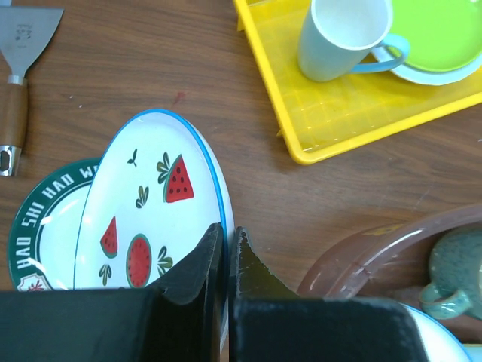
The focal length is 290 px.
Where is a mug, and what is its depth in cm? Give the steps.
Pixel: (342, 29)
Edge pixels: (299, 40), (407, 40)
Size in pixels = 407 - 299 = 108 px
True size ≈ 11.1 cm
Depth = focal length · true size / size in pixels = 290 · 11.1 / 108 = 29.8 cm
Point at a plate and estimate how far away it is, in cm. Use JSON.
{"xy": [44, 230], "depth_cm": 33.4}
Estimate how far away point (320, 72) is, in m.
0.35
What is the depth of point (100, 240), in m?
0.23
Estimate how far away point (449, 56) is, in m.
0.36
